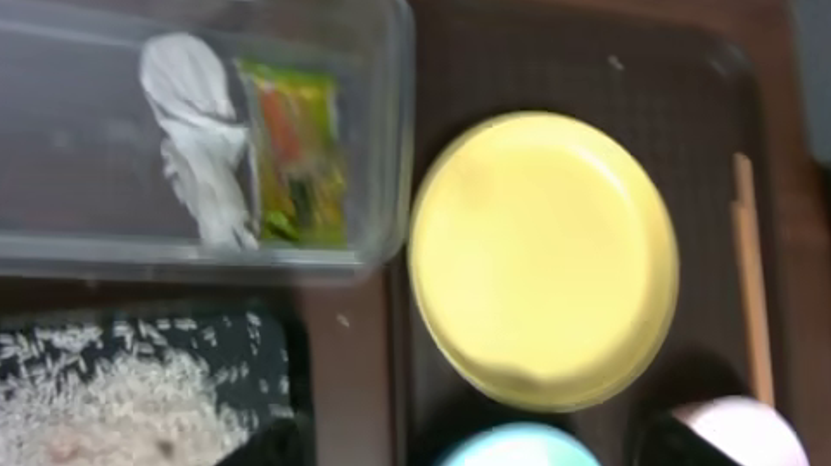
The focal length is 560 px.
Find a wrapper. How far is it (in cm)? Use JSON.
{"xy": [296, 152], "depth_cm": 29.5}
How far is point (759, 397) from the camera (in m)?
0.414
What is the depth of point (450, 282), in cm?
34.6
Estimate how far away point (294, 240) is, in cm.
27.0
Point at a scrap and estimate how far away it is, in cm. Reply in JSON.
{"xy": [196, 132], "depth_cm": 27.9}
